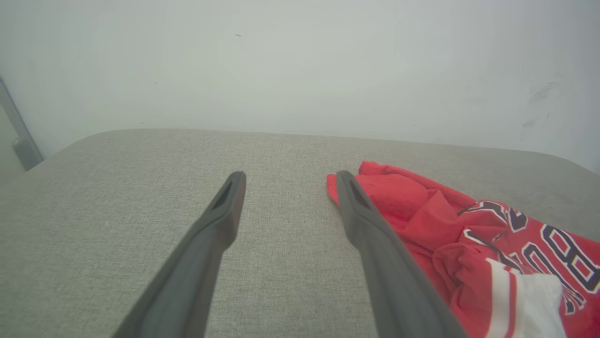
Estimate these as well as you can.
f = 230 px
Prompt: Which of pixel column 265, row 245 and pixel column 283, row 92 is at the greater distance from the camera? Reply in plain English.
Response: As for pixel column 265, row 245 and pixel column 283, row 92, the farther away is pixel column 283, row 92.

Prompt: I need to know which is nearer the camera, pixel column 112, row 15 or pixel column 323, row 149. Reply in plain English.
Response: The nearer to the camera, of pixel column 112, row 15 and pixel column 323, row 149, is pixel column 323, row 149.

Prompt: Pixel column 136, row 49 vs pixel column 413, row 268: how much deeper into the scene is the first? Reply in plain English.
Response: From the camera, pixel column 136, row 49 is more distant than pixel column 413, row 268 by 45.4 centimetres.

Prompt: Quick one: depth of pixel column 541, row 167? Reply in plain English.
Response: In camera coordinates, pixel column 541, row 167 has a depth of 44.1 centimetres.

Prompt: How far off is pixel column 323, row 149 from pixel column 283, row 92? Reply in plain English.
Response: A string stretched from pixel column 283, row 92 to pixel column 323, row 149 would measure 24.8 centimetres.

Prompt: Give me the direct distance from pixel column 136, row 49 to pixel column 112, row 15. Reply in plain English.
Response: A straight line from pixel column 136, row 49 to pixel column 112, row 15 would be 7.8 centimetres long.

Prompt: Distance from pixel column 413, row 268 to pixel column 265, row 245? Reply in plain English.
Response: Pixel column 265, row 245 and pixel column 413, row 268 sit about 18.6 centimetres from each other.

